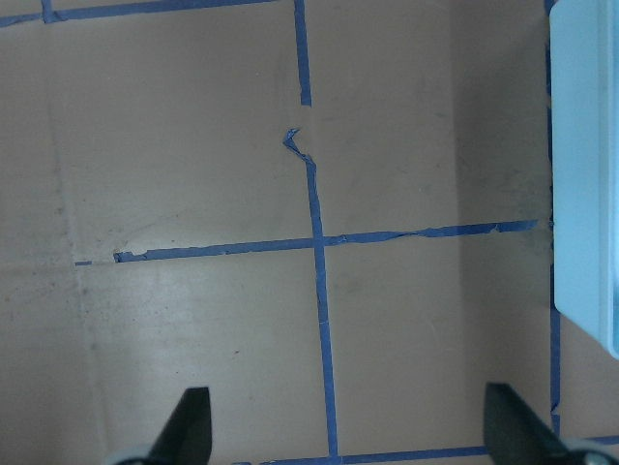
1. please estimate depth for pixel x=267, y=208
1: 17.7 inches 2: 7.2 inches 3: 11.3 inches 4: 4.6 inches
1
2. Pixel x=584, y=443 is how far from pixel x=75, y=404?
1: 103.1 inches 2: 47.3 inches 3: 21.7 inches 4: 224.7 inches
3
3. Could you work out the distance between pixel x=375, y=414 and pixel x=362, y=215?
1: 8.4 inches 2: 4.7 inches
1
4. What is the distance between the camera and pixel x=375, y=414?
1: 18.8 inches 2: 5.8 inches 3: 3.3 inches 4: 10.5 inches
1
5. Find the depth of pixel x=577, y=376.
1: 9.3 inches 2: 18.5 inches
2
6. Does pixel x=75, y=404 sit beyond the 42 inches mark from the camera?
1: Yes 2: No
2
